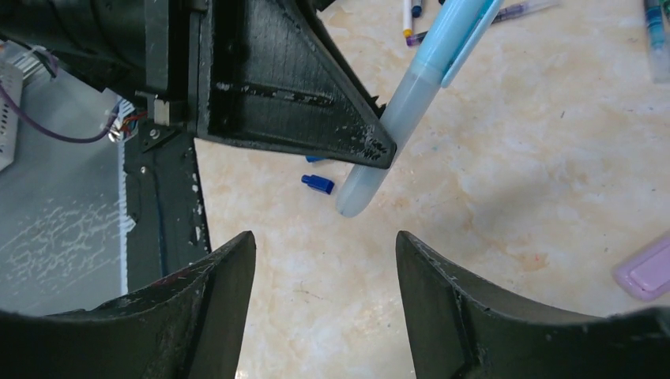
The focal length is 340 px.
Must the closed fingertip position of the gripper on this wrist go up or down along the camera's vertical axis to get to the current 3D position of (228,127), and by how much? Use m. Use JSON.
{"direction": "up", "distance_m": 0.049}

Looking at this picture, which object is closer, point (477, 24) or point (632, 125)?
point (477, 24)

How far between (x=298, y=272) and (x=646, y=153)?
29.5cm

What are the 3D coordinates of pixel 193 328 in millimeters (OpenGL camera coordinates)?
(-34, -32, -80)

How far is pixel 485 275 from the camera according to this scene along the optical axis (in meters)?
0.26

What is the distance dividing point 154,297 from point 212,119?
0.08 meters

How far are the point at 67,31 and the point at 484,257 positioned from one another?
11.45 inches

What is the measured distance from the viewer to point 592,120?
0.27 meters

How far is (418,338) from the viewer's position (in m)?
0.11

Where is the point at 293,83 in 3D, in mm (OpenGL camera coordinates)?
(-17, 45, -141)

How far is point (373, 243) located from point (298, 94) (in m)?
0.19

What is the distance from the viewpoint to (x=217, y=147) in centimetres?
43.3

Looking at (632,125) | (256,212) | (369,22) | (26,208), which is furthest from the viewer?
(26,208)

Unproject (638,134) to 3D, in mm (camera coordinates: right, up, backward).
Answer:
(228, 43, -254)

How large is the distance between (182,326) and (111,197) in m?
0.49

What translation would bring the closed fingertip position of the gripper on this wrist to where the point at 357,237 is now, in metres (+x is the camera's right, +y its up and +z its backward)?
(0.024, -0.021, -0.166)

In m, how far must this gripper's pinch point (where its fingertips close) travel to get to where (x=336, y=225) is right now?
0.18

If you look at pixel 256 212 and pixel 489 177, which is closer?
pixel 489 177

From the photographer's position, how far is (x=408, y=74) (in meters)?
0.14

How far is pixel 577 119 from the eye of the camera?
0.901ft

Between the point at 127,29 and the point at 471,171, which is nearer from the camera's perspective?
the point at 127,29

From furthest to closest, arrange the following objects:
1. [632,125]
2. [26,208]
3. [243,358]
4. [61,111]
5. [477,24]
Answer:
[61,111], [26,208], [243,358], [632,125], [477,24]

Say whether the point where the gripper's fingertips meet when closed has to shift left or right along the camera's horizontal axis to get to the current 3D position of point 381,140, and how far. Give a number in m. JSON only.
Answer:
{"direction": "right", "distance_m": 0.023}

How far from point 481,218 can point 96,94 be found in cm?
65.5

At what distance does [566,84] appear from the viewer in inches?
11.33

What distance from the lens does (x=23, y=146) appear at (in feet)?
2.08

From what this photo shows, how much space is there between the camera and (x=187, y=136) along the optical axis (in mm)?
460
